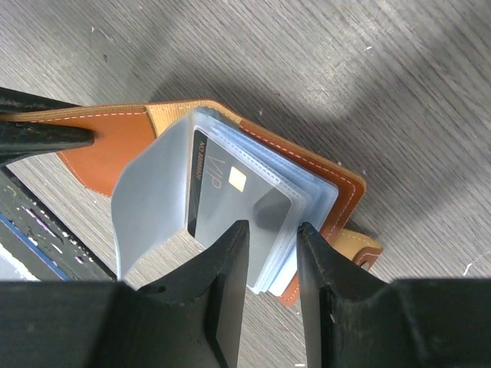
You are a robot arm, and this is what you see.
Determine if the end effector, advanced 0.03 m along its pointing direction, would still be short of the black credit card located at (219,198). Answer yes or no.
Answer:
no
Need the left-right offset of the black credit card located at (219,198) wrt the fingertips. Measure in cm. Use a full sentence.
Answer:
The off-center distance of the black credit card located at (219,198) from the gripper centerline is 2.4 cm left.
